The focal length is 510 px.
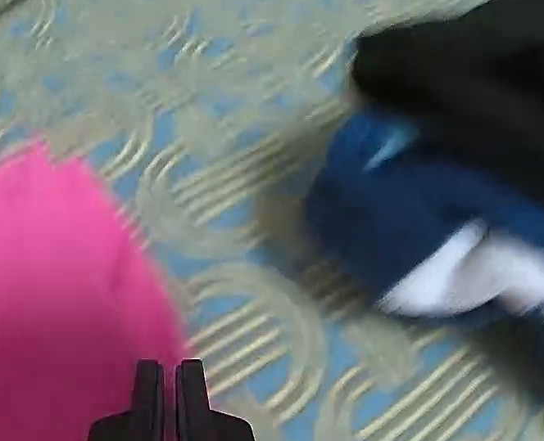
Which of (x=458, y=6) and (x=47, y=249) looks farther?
(x=458, y=6)

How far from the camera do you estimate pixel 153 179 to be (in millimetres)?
222

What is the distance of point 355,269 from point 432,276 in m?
0.027

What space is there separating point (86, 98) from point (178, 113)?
0.050 metres

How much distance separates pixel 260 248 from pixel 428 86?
103 millimetres

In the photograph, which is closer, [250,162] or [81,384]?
[81,384]

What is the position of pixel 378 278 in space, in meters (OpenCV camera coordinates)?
(0.036, 0.019, 0.167)

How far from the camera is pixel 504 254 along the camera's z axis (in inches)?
5.78

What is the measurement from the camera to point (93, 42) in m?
0.267

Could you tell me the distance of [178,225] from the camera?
21.2 cm

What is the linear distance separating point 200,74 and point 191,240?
0.323 feet

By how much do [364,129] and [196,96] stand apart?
0.118 meters

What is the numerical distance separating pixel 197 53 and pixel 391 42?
5.83 inches

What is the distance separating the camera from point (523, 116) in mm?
132

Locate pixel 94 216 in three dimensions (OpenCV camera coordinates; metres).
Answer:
(-0.075, -0.002, 0.206)

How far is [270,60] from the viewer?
0.270 m

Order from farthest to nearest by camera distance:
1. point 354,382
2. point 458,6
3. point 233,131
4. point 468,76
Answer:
point 458,6
point 233,131
point 354,382
point 468,76

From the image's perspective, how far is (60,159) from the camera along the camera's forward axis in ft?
0.723

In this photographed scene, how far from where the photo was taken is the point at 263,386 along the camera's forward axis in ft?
0.598

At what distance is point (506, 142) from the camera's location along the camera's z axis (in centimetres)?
13.5

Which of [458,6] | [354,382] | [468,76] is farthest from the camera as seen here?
[458,6]

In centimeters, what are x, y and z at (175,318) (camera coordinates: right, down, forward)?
(-3.7, 3.8, 19.1)

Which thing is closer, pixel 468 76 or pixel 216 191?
pixel 468 76
